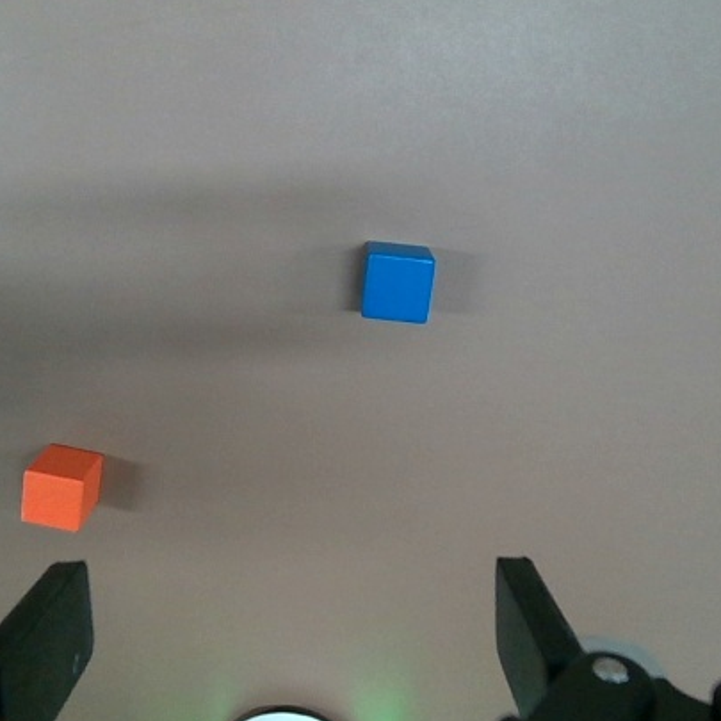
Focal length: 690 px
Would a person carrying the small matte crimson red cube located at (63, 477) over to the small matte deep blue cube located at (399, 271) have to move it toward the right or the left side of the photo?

Right.

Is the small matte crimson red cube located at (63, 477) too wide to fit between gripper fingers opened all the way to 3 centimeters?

Yep.

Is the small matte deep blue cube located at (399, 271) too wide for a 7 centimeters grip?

Nope.

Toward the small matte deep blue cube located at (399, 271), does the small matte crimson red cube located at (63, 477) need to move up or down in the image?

Up.

